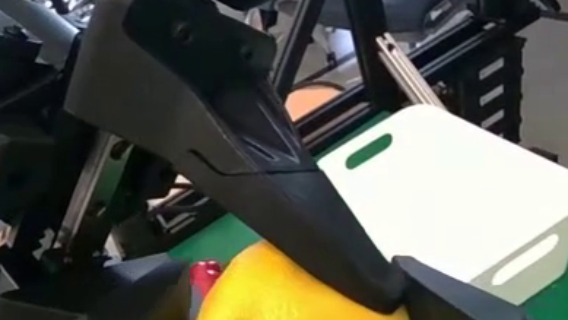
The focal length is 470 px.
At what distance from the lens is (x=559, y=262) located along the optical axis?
0.37 metres

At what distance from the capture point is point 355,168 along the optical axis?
1.578ft

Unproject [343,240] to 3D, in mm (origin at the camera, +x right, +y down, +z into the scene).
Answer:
(11, 15, 90)

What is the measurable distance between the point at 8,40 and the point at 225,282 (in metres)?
0.08

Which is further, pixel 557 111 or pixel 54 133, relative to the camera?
pixel 557 111

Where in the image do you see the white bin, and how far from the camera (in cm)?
(460, 197), 38.0 cm

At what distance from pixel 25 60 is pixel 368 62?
529 mm

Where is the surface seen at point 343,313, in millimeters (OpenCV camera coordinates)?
(11, 28, 85)

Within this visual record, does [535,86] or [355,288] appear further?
[535,86]

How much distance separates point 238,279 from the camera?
88 mm

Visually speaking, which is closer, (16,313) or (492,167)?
(16,313)

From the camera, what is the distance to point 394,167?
0.45m

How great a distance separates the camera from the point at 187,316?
91 millimetres

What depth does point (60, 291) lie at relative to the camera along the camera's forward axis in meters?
0.12

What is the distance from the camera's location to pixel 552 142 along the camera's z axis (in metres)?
1.75

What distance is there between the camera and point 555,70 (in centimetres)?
208.5

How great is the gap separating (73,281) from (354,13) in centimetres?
50.6

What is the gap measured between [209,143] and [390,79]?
22.02 inches
